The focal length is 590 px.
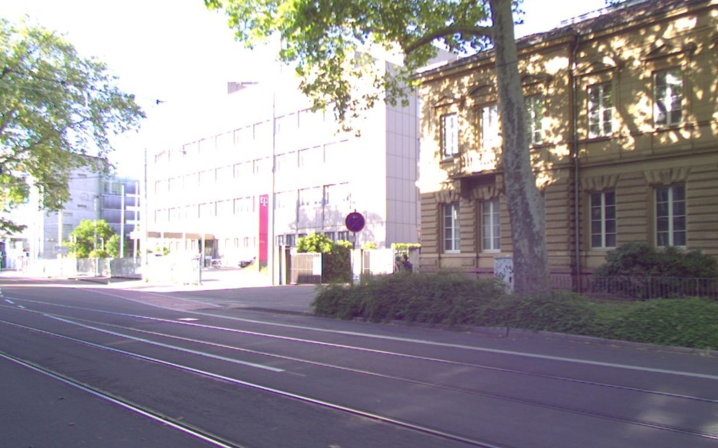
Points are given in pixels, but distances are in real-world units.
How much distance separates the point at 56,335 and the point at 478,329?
7.89 m

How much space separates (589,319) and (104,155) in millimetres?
49567

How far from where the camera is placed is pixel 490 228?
26.2 meters

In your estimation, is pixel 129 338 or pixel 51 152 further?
pixel 51 152

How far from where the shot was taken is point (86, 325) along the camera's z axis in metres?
12.2

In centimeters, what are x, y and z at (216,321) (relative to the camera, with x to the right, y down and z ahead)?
(-318, 214, 1322)

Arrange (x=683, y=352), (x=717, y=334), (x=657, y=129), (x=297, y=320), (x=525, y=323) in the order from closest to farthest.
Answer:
1. (x=683, y=352)
2. (x=717, y=334)
3. (x=525, y=323)
4. (x=297, y=320)
5. (x=657, y=129)

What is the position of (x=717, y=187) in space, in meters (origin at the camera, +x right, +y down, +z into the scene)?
(12.20, -1.19, 19.72)

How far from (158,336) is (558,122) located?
18.5 m

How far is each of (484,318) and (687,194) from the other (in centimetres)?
1374

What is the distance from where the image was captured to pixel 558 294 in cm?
1207

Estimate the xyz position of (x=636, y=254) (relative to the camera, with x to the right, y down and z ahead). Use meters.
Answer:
(9.45, 1.02, 19.67)

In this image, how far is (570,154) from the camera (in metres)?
23.3

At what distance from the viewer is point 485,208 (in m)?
26.2

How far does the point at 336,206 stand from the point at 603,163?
44.9 meters

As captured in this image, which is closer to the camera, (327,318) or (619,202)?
(327,318)

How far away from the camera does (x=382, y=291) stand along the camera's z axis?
1512 centimetres

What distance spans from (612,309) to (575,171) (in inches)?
521

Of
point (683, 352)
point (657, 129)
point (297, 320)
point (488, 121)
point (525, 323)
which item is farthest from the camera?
point (488, 121)

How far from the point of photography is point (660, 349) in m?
8.92

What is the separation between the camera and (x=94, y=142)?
50.1 metres

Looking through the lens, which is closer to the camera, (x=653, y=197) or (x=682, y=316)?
(x=682, y=316)

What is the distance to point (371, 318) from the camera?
14.0 meters
